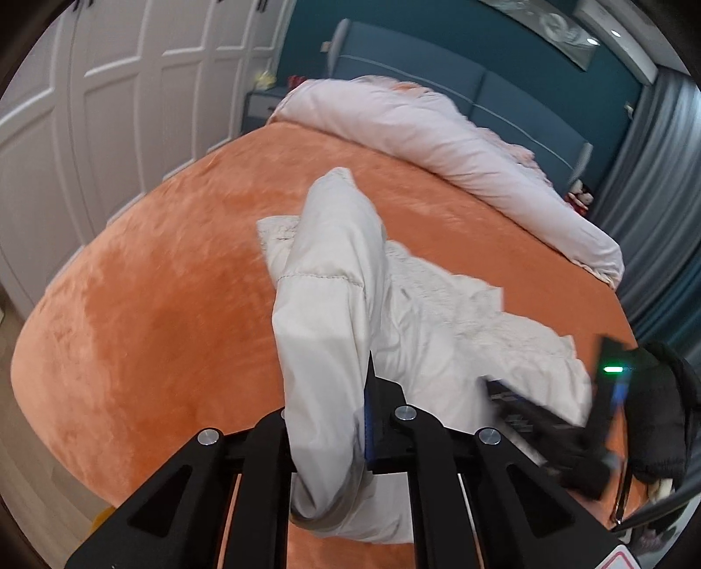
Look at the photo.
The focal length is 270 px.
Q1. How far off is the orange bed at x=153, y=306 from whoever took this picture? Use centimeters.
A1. 28.2

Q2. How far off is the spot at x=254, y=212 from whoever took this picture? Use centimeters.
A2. 46.2

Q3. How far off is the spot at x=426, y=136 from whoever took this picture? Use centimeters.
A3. 79.9

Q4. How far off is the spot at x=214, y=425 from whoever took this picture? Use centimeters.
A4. 22.6

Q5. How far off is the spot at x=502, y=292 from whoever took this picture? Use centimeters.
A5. 53.0

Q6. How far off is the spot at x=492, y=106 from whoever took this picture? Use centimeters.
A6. 128.4

